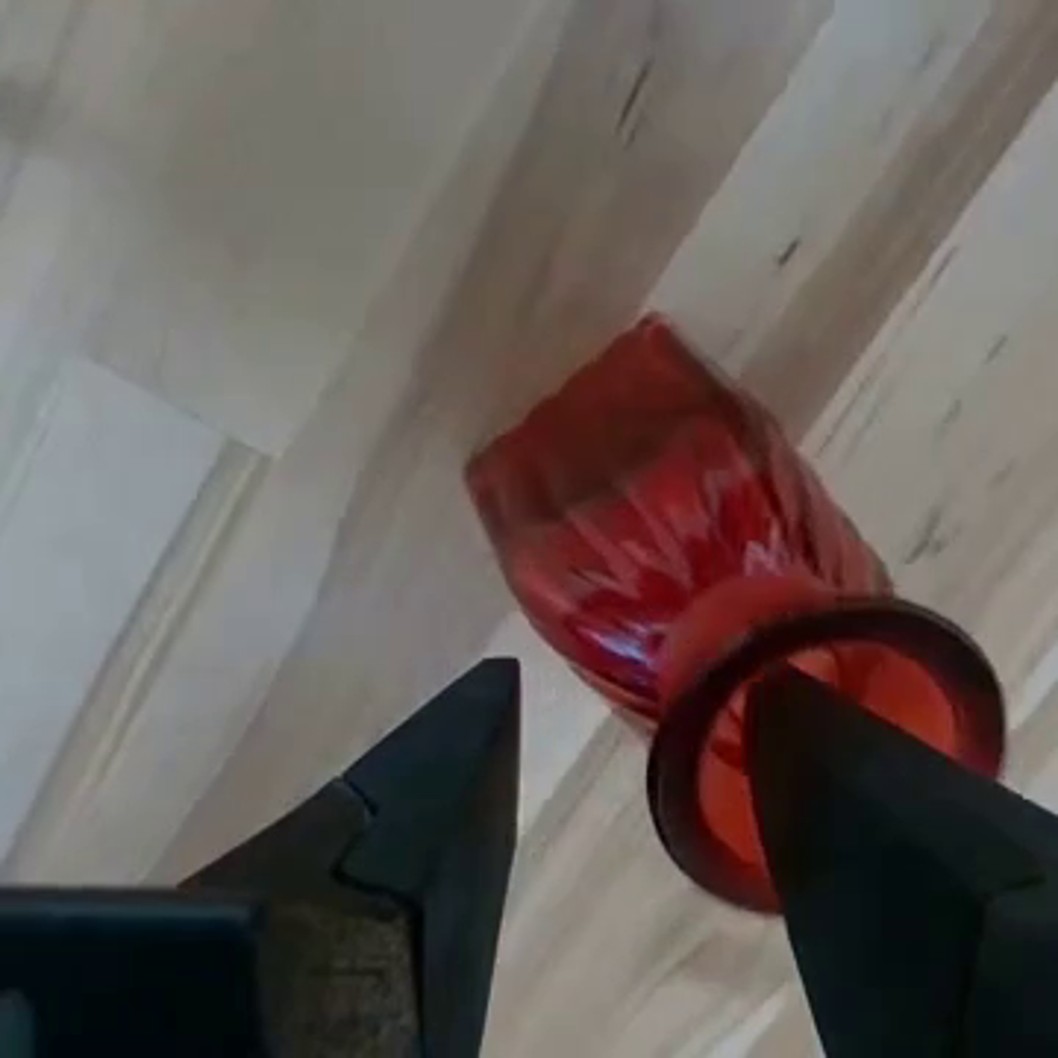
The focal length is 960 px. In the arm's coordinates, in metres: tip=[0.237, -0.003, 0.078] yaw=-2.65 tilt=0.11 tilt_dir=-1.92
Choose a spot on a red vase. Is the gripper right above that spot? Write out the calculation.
Red vase: pixel (692, 568)
Going straight down, the gripper lands at: (646, 704)
Gap right in the picture ~ 0.008 m
Gap up in the picture ~ 0.011 m
Picture right, in the arm's axes = (cos(yaw), sin(yaw)) = (cos(-2.65), sin(-2.65)) = (-0.882, -0.472)
Picture up, in the arm's axes = (-sin(yaw), cos(yaw)) = (0.472, -0.882)
Move = gap right * picture right + gap up * picture up = 0.008 * (-0.882, -0.472) + 0.011 * (0.472, -0.882) = (-0.002, -0.013) m
Goal = tip + move = (0.237, -0.003) + (-0.002, -0.013) = (0.235, -0.016) m
Length of the move = sqrt((-0.002)**2 + (-0.013)**2) = 0.013 m
Lined up (within 0.02 m)? 0.013 < 0.02, so yes
